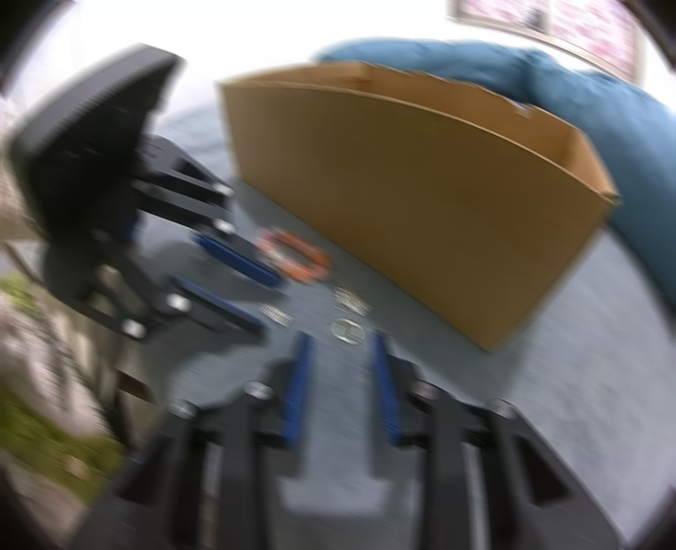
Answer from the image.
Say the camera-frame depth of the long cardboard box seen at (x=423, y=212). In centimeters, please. 11.7cm
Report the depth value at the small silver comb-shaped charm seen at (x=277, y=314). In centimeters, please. 15.7cm
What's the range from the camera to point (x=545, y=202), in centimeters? 6.9cm
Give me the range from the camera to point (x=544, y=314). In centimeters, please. 15.6cm
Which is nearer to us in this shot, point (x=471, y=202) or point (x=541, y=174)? point (x=541, y=174)
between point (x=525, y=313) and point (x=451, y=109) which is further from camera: point (x=451, y=109)
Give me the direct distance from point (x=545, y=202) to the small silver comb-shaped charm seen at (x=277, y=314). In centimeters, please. 15.1cm
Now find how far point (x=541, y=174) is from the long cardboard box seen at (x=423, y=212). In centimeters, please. 6.1cm
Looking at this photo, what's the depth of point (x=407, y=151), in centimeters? 10.1cm
